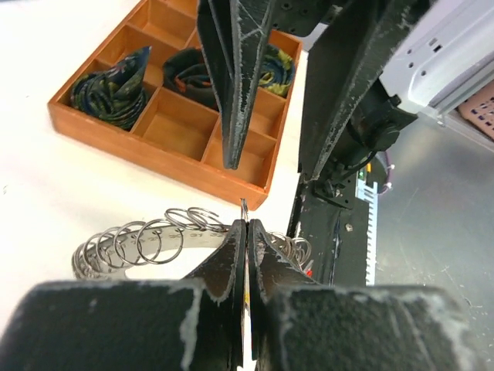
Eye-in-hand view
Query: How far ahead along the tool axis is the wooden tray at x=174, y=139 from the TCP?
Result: 222 mm
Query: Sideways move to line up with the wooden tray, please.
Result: 99 mm to the left
